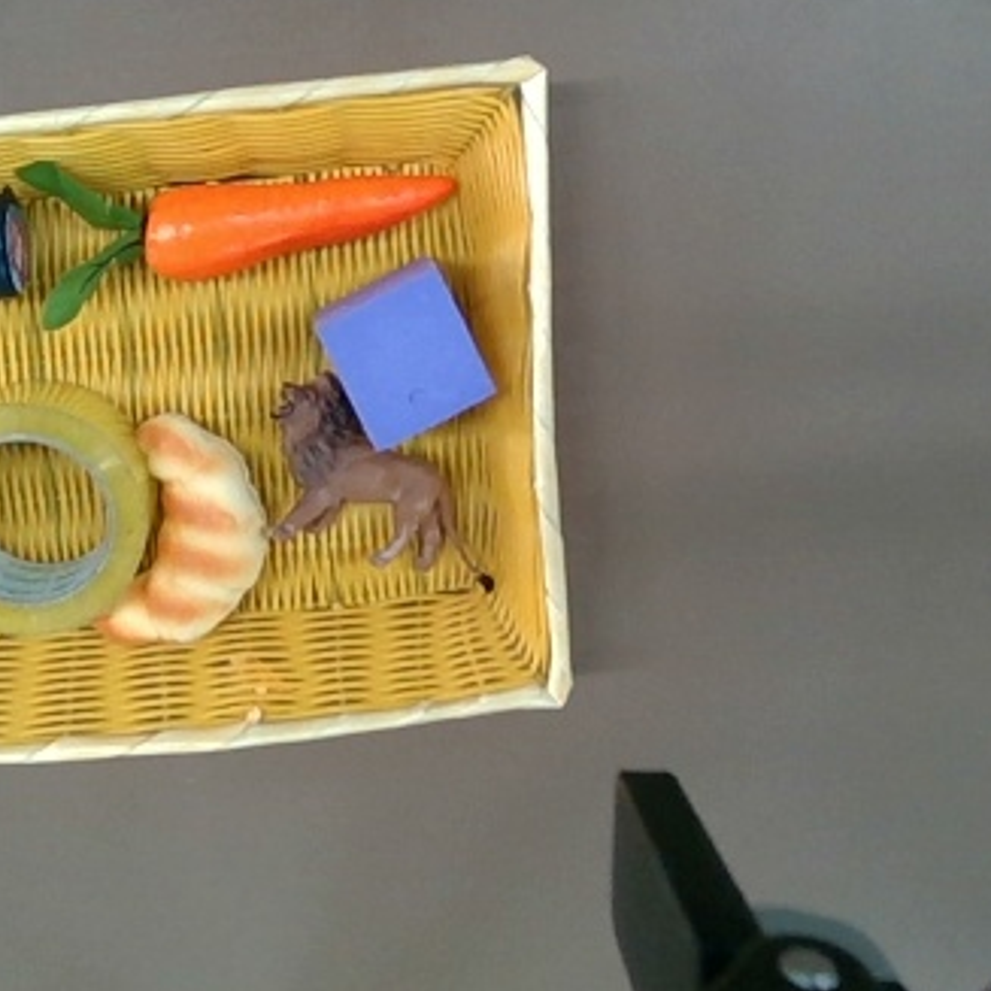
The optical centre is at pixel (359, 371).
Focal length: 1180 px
### Please state where the orange-striped croissant-shaped toy is relative to the camera as three numbers (x, y, z) in centimetres, using axes x right, y up, z forward.
(-8.0, -7.4, 55.0)

### What is the camera-relative position of the small brown lion figurine, in centimetres, with the axes x right, y up, z forward?
(0.4, -5.4, 54.8)

### x, y, z in centimetres of the orange toy carrot relative to the camera (x right, y up, z forward)?
(-3.0, 6.6, 52.5)

